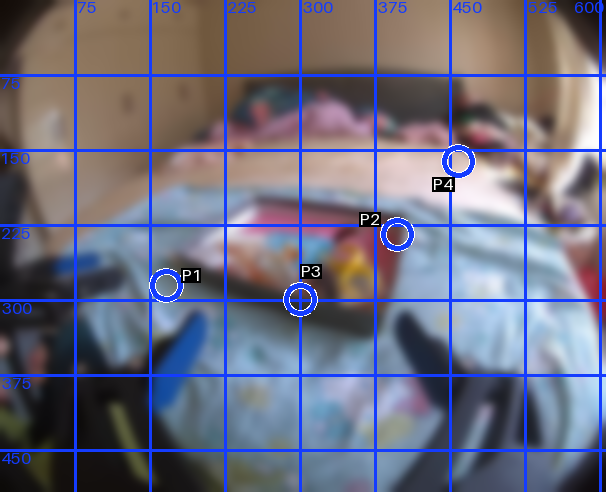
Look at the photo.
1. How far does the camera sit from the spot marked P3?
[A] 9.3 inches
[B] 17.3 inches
A
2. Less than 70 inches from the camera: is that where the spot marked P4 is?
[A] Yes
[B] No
A
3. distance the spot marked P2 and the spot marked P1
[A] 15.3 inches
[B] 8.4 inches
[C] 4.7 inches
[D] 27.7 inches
A
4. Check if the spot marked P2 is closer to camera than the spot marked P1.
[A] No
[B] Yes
A
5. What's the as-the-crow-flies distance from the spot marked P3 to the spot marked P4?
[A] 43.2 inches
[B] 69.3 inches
A
